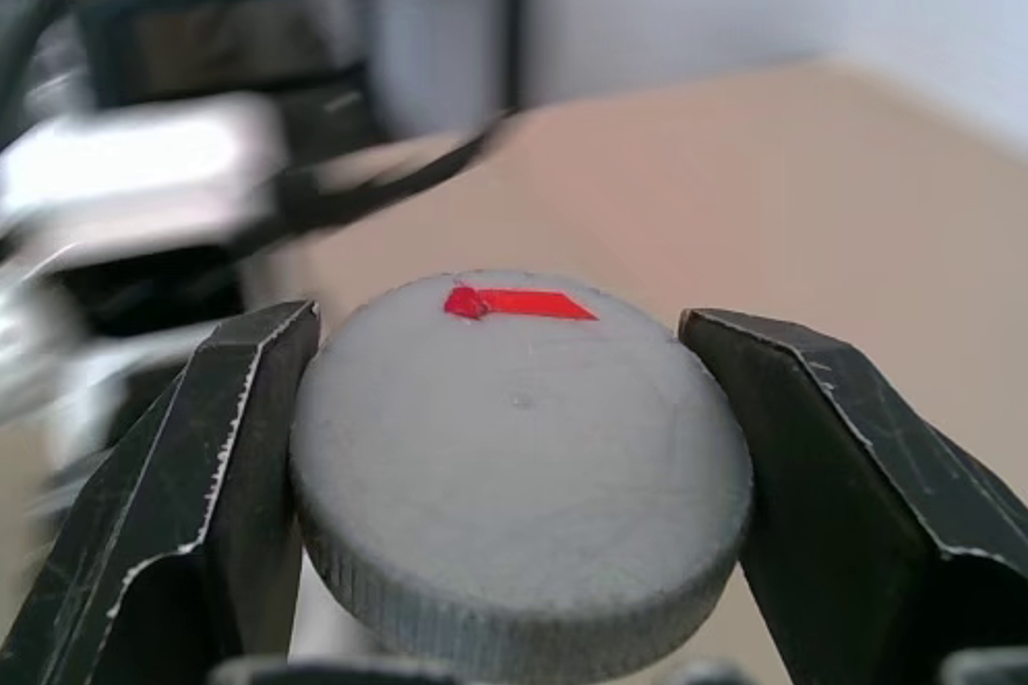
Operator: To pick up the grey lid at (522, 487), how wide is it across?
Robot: 4.4cm
